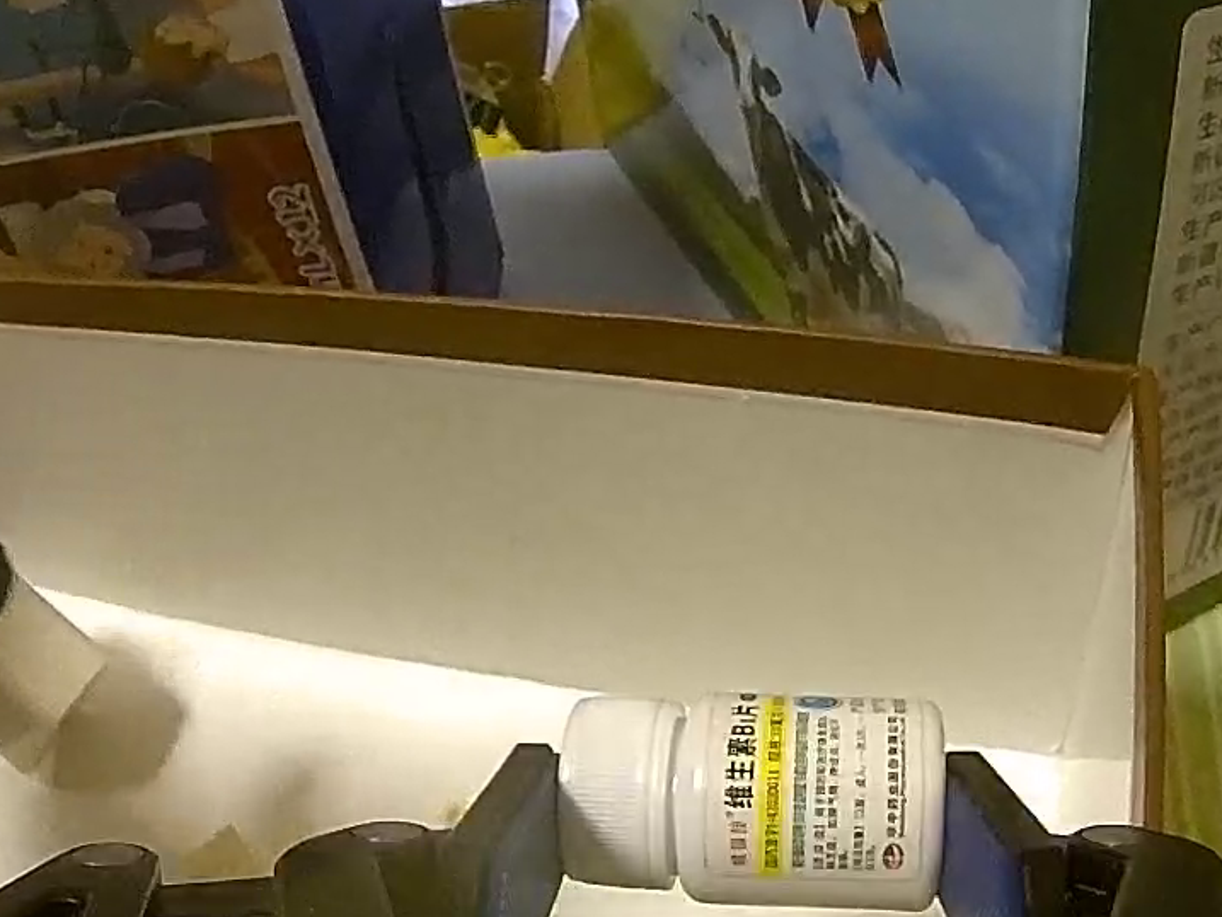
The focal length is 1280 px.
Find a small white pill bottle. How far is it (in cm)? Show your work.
Position in the image: (728, 798)
Edge pixels: (748, 903), (754, 695)
Apparent size = √((754 - 748)² + (903 - 695)²) = 208 px
True size ≈ 2.3 cm
Distance from the camera = focal length × true size / apparent size = 1280 × 2.3 / 208 = 14.2 cm
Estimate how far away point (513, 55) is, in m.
0.586
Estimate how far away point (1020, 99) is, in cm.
18.4
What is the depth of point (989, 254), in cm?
21.3
